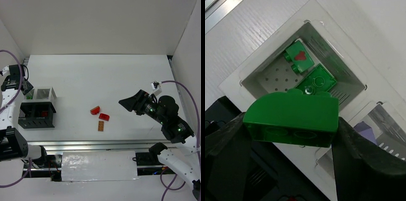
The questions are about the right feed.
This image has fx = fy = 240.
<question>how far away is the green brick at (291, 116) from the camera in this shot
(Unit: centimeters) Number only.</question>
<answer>12.5</answer>
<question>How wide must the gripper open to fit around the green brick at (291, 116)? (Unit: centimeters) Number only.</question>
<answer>3.1</answer>
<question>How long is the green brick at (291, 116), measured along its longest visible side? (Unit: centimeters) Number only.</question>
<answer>4.8</answer>
